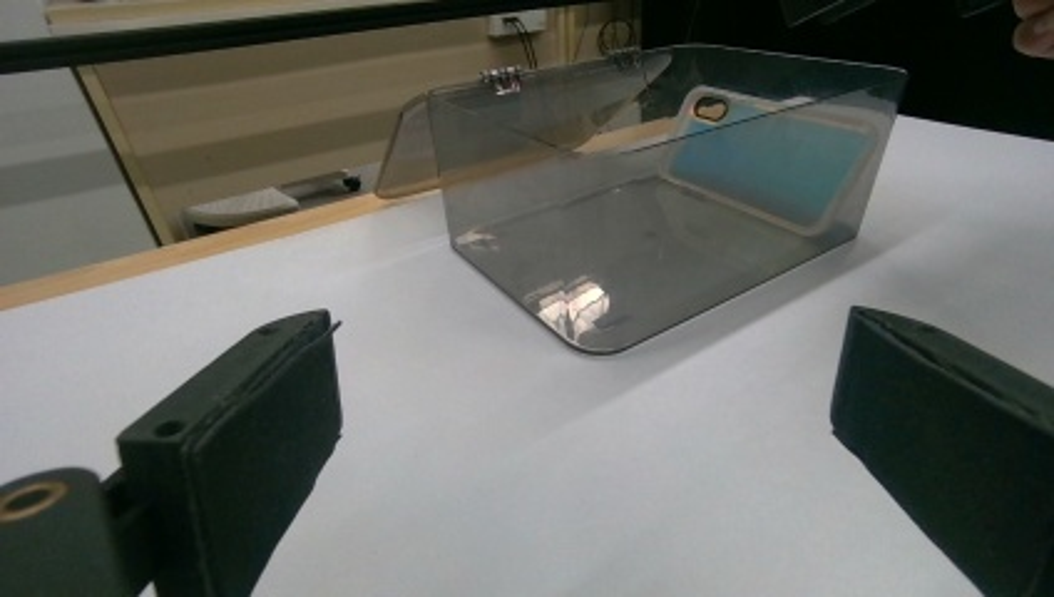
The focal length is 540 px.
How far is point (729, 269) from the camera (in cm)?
27.4
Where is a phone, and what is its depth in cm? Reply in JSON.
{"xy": [766, 155], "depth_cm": 24.7}
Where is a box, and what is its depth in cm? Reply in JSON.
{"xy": [657, 172], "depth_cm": 21.4}
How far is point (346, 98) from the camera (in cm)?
133.1
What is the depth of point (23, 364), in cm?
27.6
